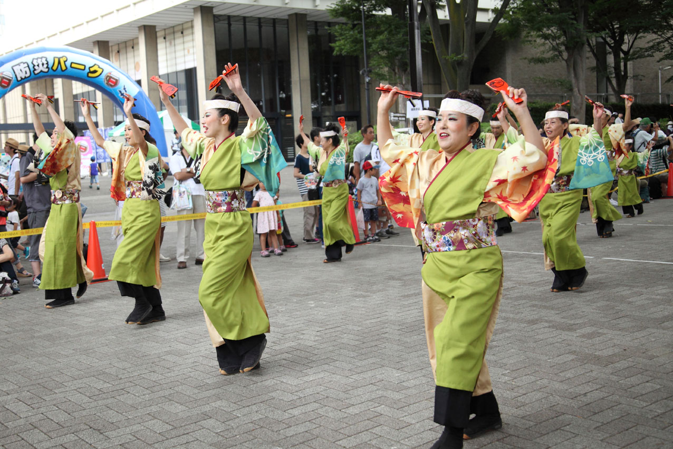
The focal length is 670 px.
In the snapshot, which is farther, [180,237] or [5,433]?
[180,237]

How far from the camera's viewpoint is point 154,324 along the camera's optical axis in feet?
21.4

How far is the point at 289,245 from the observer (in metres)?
11.6

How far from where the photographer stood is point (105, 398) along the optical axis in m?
4.45

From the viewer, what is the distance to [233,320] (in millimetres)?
4809

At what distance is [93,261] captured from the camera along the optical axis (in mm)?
9133

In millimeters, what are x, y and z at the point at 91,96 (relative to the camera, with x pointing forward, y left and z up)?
(40344, 14755, 7703)

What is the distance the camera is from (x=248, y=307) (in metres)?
4.95

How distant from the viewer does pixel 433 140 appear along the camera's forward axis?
769 cm

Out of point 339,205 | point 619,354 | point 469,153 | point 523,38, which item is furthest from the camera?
point 523,38

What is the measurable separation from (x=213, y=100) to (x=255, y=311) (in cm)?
167

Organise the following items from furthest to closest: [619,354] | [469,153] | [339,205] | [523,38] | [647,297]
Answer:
[523,38] → [339,205] → [647,297] → [619,354] → [469,153]

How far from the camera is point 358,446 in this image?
3.48m

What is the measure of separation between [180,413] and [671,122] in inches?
860

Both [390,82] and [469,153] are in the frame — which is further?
[390,82]

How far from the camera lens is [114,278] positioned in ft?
21.1

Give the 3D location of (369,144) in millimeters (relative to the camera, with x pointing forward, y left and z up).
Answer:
(11852, -593, 1414)

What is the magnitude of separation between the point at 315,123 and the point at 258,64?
443 centimetres

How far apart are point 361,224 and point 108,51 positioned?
2973 cm

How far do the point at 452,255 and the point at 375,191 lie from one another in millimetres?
8266

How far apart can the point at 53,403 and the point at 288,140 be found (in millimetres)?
32535

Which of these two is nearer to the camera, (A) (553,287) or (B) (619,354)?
(B) (619,354)

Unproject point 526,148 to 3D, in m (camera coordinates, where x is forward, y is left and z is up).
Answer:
(3.38, -0.96, 0.38)
